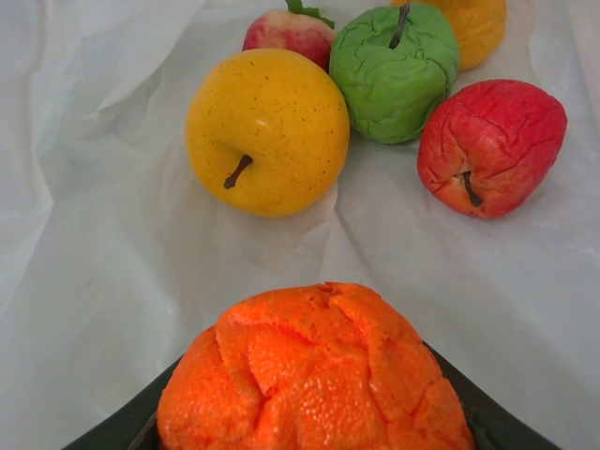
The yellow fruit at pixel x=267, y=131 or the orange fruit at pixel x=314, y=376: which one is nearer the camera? The orange fruit
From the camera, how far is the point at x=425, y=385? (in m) 0.068 m
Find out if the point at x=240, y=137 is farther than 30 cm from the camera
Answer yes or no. No
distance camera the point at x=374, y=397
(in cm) 6.5 cm
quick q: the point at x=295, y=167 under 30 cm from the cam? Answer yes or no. Yes
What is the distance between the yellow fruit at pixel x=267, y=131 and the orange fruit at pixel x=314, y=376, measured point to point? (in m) 0.113 m
